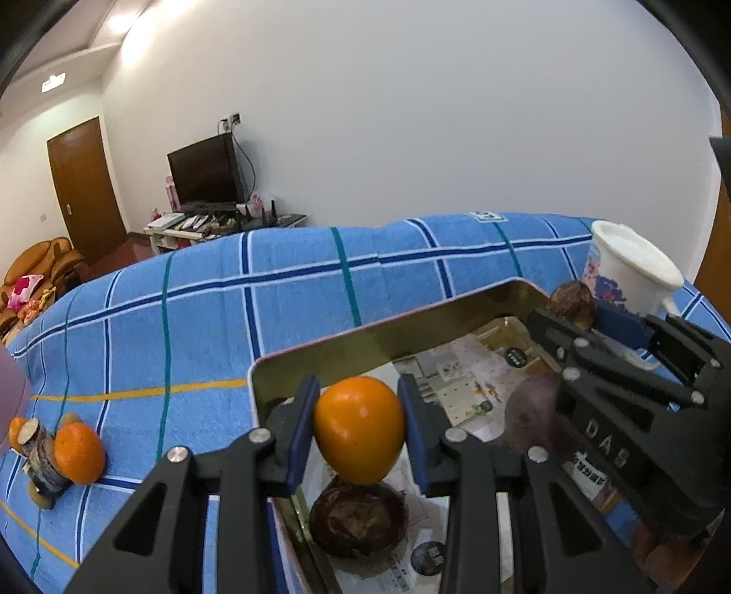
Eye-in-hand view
The distance of the point at (388, 422) from the low stand @ (177, 234) is about 77.0 inches.
The point at (424, 470) and the point at (293, 522) are 2.6 inches apart.
Between the point at (218, 208) and the point at (424, 470), the one closer to the camera is the point at (424, 470).
The distance between the lens and the point at (259, 326) is 7.9 inches.
The estimated depth of the point at (388, 422) from the camera is 3.6 inches.
The camera's distance to the point at (578, 214) is greater than its distance to the point at (293, 522) by 27.2 inches.
The point at (218, 208) lies at a distance from the point at (259, 326) of about 65.7 inches.
